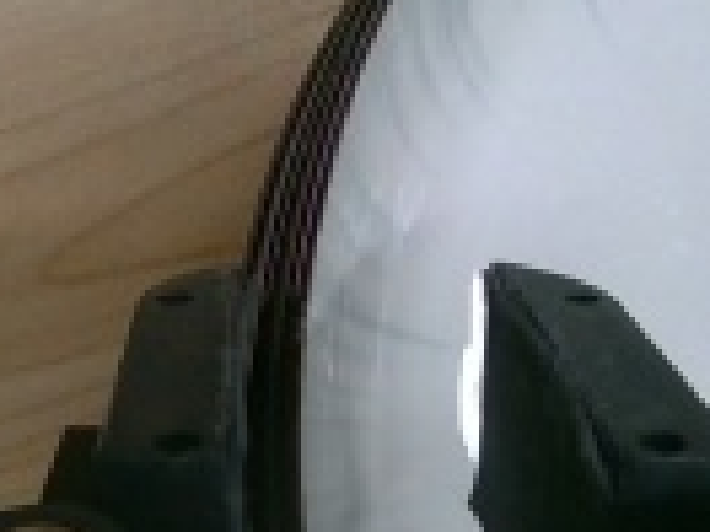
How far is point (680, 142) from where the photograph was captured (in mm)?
149

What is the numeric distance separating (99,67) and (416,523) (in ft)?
0.23

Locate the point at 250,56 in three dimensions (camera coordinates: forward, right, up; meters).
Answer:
(0.153, -0.014, 0.027)

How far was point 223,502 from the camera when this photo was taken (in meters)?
0.07

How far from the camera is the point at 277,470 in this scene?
0.288ft

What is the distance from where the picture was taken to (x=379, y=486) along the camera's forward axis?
117 mm

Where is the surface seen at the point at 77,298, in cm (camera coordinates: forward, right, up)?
(14.1, -3.4, -0.4)

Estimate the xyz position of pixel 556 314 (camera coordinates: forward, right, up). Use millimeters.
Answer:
(93, 16, -4)

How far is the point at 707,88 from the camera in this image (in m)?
0.15

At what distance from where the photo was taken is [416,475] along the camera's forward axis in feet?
0.40

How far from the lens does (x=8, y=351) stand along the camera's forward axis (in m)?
0.14

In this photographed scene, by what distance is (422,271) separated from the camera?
0.408ft

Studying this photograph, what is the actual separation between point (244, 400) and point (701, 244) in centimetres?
8.4

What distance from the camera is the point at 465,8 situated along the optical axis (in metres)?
0.12

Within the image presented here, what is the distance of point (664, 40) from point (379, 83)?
4.7 cm
